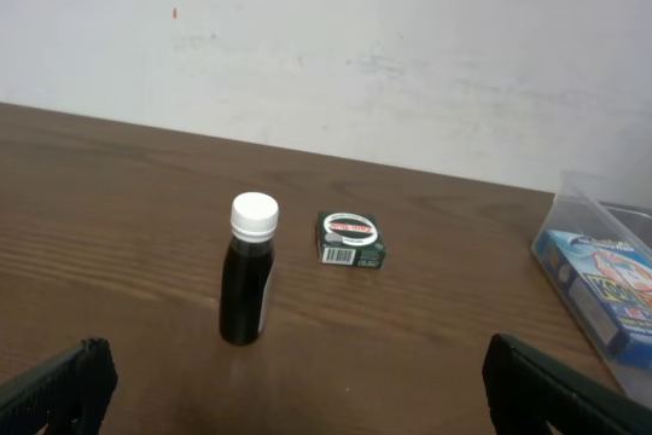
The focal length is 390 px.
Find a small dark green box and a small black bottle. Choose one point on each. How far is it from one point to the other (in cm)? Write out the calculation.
Small dark green box: pixel (350, 242), depth ≈ 38.1 cm
Small black bottle: pixel (248, 266), depth ≈ 25.8 cm
Difference across the image ≈ 8.7 cm
Depth difference = 38.1 − 25.8 = 12.3 cm
Total distance = √(difference across the image² + depth difference²) = √(8.7² + 12.3²) = 15.1 cm
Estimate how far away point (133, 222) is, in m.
0.399
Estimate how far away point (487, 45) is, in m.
0.511
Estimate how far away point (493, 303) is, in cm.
37.5
